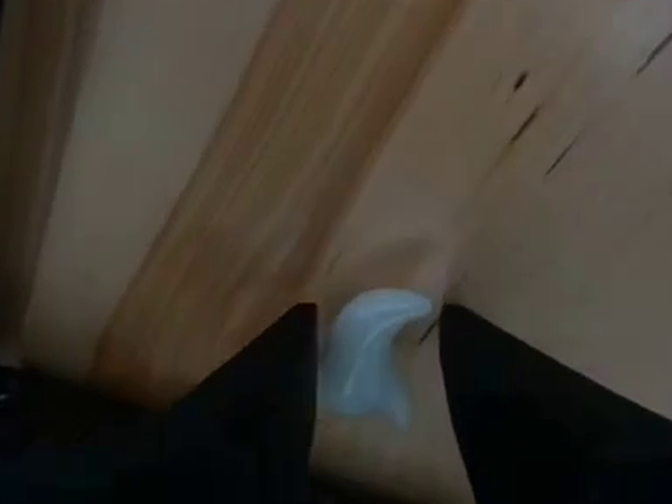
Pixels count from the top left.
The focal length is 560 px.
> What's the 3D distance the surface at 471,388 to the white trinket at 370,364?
Looks like 0.027m.
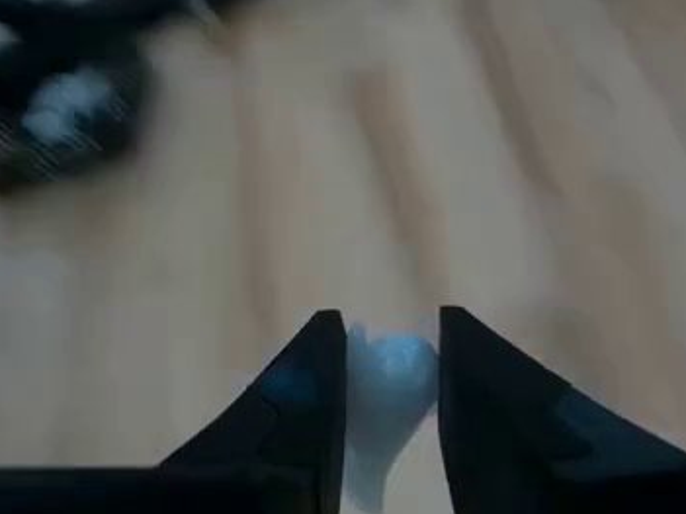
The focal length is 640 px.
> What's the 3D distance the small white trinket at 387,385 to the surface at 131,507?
Looks like 0.064m.
